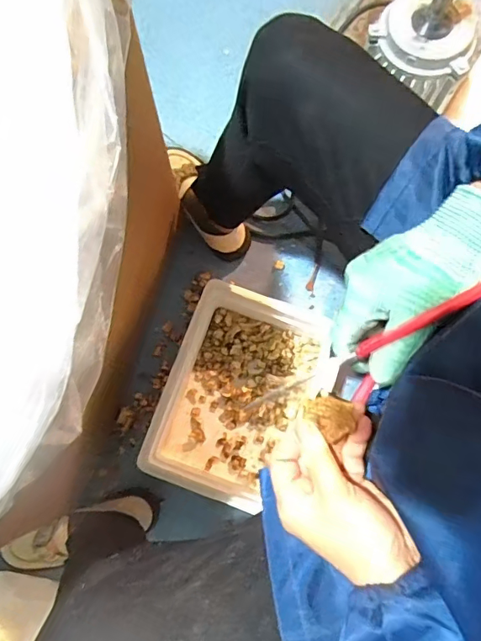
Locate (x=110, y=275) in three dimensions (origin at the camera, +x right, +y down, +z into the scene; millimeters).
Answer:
(-84, -29, 308)

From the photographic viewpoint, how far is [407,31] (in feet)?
2.155

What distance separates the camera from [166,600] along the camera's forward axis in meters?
0.329

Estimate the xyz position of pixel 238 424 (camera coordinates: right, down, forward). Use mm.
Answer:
(-3, 167, 769)

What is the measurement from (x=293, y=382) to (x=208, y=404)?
0.142 meters

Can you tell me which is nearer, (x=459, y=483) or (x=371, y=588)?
(x=459, y=483)

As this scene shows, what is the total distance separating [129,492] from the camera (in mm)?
733

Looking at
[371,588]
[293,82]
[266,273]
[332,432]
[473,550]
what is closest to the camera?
[473,550]

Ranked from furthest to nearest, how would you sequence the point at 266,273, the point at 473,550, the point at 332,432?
the point at 266,273
the point at 332,432
the point at 473,550

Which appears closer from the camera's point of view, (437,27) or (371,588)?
(371,588)

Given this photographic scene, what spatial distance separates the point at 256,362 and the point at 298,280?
0.543 ft

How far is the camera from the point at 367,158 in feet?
1.362

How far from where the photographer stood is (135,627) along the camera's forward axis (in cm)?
31.4

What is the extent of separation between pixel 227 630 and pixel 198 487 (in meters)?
0.345

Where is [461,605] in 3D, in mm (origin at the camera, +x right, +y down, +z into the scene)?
(98, 126, 213)

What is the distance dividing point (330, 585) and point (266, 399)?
1.432 feet

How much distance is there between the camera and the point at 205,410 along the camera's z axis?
76.7cm

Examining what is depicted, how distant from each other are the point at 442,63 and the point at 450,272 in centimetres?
48.7

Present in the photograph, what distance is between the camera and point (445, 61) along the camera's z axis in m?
0.640

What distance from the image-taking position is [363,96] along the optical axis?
16.11 inches

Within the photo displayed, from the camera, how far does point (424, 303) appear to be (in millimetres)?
296

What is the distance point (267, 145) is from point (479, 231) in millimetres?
220

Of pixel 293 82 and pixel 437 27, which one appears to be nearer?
pixel 293 82
